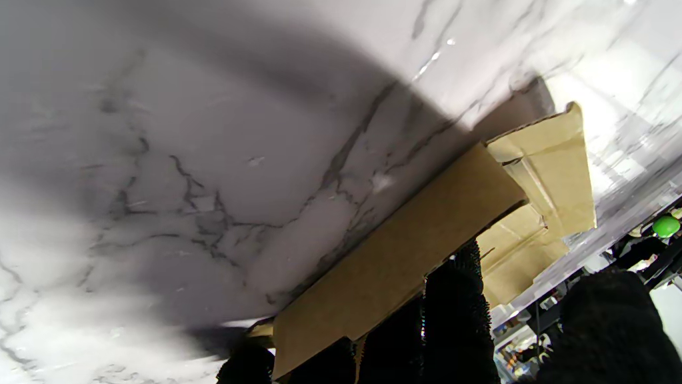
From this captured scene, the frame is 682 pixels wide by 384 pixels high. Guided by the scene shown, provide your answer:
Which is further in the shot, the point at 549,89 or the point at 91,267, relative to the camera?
the point at 549,89

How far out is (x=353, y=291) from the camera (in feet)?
0.35

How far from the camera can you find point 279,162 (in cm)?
8.5

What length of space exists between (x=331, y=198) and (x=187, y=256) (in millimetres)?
40

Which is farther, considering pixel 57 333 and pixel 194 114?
pixel 57 333

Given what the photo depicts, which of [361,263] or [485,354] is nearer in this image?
[485,354]

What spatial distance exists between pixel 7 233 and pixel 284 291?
0.08 metres

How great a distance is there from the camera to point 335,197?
106 mm

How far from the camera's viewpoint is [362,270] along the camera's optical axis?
0.356ft

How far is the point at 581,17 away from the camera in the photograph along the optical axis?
9.7cm

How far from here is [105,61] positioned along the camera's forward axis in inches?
2.13

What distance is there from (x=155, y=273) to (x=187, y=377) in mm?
84

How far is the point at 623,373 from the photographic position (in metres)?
0.05

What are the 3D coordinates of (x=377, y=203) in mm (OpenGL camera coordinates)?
(11, -3, -109)

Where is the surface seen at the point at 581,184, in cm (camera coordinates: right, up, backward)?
(9.7, 0.3, -14.0)

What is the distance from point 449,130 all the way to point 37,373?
133 mm

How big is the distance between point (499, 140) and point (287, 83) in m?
0.07

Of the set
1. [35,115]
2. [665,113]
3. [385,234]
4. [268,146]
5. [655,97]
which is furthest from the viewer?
[665,113]

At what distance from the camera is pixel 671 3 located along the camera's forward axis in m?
0.11

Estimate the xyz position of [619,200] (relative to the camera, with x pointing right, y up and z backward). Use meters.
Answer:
(0.282, -0.008, -0.349)

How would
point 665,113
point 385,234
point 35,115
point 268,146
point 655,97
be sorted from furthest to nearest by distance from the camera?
point 665,113, point 655,97, point 385,234, point 268,146, point 35,115

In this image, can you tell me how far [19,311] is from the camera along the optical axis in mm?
81
